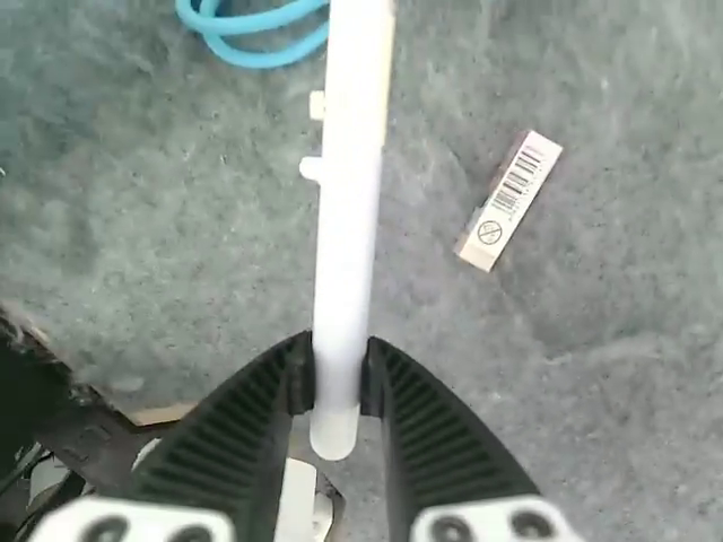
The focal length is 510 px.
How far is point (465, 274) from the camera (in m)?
0.232
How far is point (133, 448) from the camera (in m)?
0.251
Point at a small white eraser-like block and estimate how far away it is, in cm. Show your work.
Location: (517, 181)
Edges: (470, 262), (544, 138)
Size in the image = √((544 - 470)² + (262 - 138)²) = 144 px
True size ≈ 5.7 cm
Distance from the camera = focal length × true size / size in the image = 510 × 5.7 / 144 = 20.2 cm
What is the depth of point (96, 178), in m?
0.212
